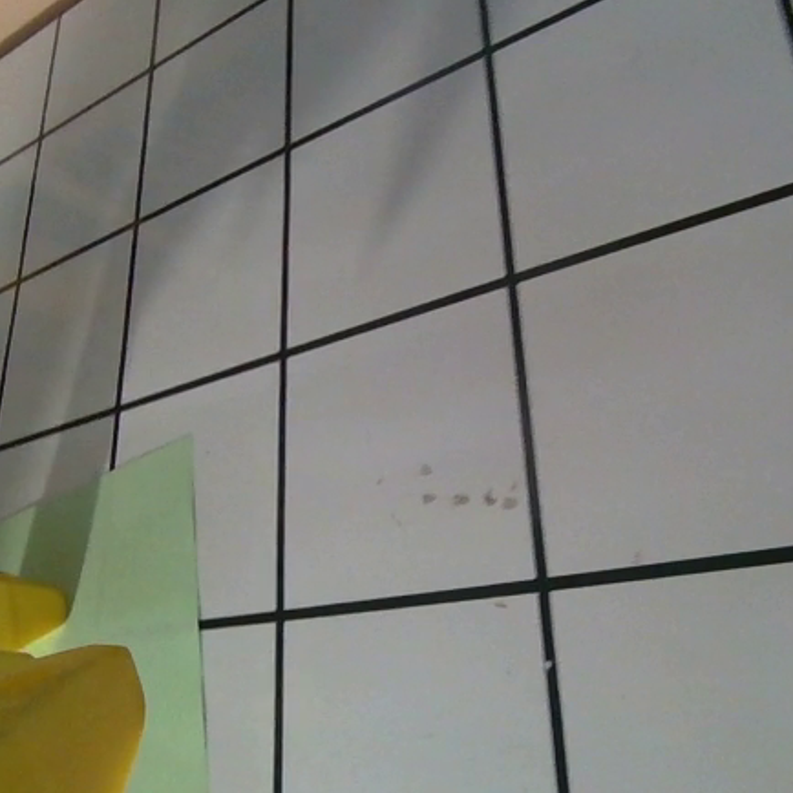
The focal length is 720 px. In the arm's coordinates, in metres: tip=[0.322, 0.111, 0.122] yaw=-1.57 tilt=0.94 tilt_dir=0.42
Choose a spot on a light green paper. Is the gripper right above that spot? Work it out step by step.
Light green paper: at (128, 525)
Spot straight below the gripper: (684, 681)
Error right in the picture ~ -0.223 m
Error up in the picture ~ 0.065 m
Picture right, in the arm's axes = (cos(yaw), sin(yaw)) = (cos(-1.57), sin(-1.57)) = (0.001, -1.000)
Picture up, in the arm's axes = (-sin(yaw), cos(yaw)) = (1.000, 0.001)
Move = error right * picture right + error up * picture up = -0.223 * (0.001, -1.000) + 0.065 * (1.000, 0.001) = (0.065, 0.223) m
Goal = tip + move = (0.322, 0.111) + (0.065, 0.223) = (0.387, 0.334) m
Length of the move = sqrt(0.065**2 + 0.223**2) = 0.232 m
Lined up (within 0.02 m)? 0.232 >= 0.02, so no
